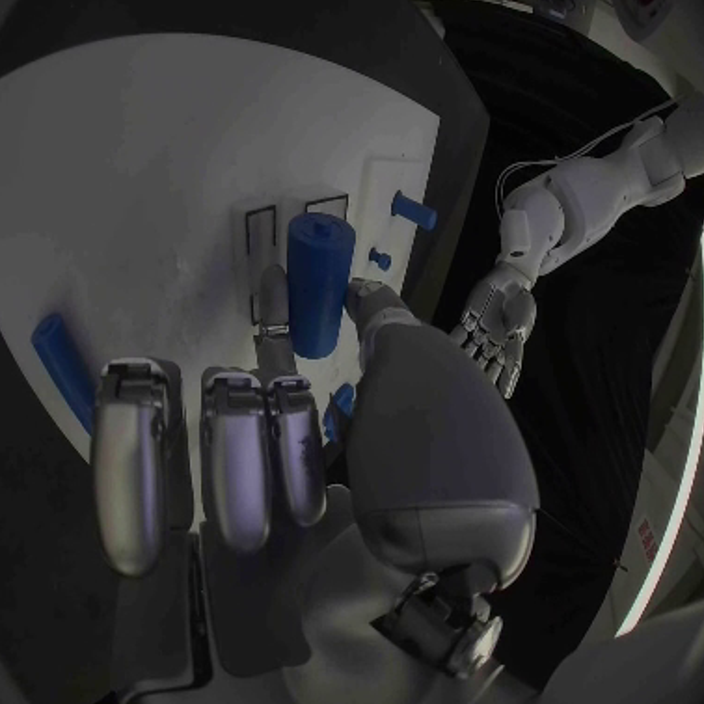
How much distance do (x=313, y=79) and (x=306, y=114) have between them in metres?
0.02

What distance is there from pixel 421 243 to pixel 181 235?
0.35m

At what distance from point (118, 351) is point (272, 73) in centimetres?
12.9

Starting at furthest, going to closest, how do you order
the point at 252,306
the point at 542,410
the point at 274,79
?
the point at 542,410 → the point at 252,306 → the point at 274,79

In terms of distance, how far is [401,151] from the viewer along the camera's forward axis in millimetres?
211

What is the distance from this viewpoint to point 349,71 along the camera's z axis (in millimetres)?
124

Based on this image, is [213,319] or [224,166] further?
[213,319]

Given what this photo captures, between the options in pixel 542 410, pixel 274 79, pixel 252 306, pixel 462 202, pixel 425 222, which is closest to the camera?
pixel 274 79

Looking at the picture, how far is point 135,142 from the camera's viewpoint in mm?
57

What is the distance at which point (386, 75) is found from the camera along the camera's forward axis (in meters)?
0.15

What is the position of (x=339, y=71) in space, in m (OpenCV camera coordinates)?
(-0.004, -0.140, 0.119)

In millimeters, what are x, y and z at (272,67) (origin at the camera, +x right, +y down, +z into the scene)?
(-36, -111, 87)

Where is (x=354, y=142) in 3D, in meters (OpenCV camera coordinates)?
(0.004, -0.121, 0.157)

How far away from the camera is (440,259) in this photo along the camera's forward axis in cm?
51.7

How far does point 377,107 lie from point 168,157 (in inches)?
6.18

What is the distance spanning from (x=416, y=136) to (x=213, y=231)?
22.7 cm

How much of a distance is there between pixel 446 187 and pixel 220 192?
38.5cm

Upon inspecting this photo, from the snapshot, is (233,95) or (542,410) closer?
(233,95)

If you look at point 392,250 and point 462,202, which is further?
point 462,202

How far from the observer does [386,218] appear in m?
0.23

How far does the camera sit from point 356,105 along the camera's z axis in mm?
142

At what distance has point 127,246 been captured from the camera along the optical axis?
0.232 feet

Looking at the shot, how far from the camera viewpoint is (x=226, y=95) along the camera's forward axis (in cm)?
7.7
